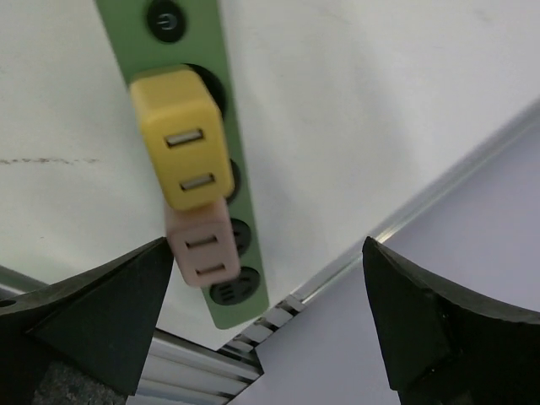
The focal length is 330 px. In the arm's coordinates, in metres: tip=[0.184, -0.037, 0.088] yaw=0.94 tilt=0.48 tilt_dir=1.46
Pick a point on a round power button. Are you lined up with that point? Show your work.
Round power button: pixel (165, 20)
Where the gripper would land: (230, 183)
Gap right in the image ≈ -0.020 m
Gap up in the image ≈ 0.085 m
Image right, in the arm's axes = (cos(yaw), sin(yaw)) = (cos(0.94), sin(0.94)) = (0.590, 0.808)
Image up, in the arm's axes = (-sin(yaw), cos(yaw)) = (-0.808, 0.590)
Move = gap right × image right + gap up × image up = -0.020 × (0.590, 0.808) + 0.085 × (-0.808, 0.590) = (-0.080, 0.034) m
Goal = tip + move = (0.184, -0.037) + (-0.080, 0.034) = (0.104, -0.003) m
Distance to move = √((-0.080)² + 0.034²) = 0.087 m
Lined up (within 0.02 m)? 0.087 ≥ 0.02, so no
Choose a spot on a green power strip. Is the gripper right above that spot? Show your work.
Green power strip: pixel (154, 34)
Where the gripper would land: (230, 183)
Gap right in the image ≈ -0.025 m
Gap up in the image ≈ 0.080 m
Image right, in the arm's axes = (cos(yaw), sin(yaw)) = (cos(0.94), sin(0.94)) = (0.590, 0.808)
Image up, in the arm's axes = (-sin(yaw), cos(yaw)) = (-0.808, 0.590)
Move = gap right × image right + gap up × image up = -0.025 × (0.590, 0.808) + 0.080 × (-0.808, 0.590) = (-0.079, 0.027) m
Goal = tip + move = (0.184, -0.037) + (-0.079, 0.027) = (0.105, -0.010) m
Distance to move = √((-0.079)² + 0.027²) = 0.083 m
Lined up (within 0.02 m)? 0.083 ≥ 0.02, so no
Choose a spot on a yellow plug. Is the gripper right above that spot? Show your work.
Yellow plug: pixel (180, 124)
Where the gripper would land: (230, 183)
Gap right in the image ≈ -0.027 m
Gap up in the image ≈ 0.061 m
Image right, in the arm's axes = (cos(yaw), sin(yaw)) = (cos(0.94), sin(0.94)) = (0.590, 0.808)
Image up, in the arm's axes = (-sin(yaw), cos(yaw)) = (-0.808, 0.590)
Move = gap right × image right + gap up × image up = -0.027 × (0.590, 0.808) + 0.061 × (-0.808, 0.590) = (-0.065, 0.014) m
Goal = tip + move = (0.184, -0.037) + (-0.065, 0.014) = (0.119, -0.023) m
Distance to move = √((-0.065)² + 0.014²) = 0.066 m
Lined up (within 0.02 m)? 0.066 ≥ 0.02, so no
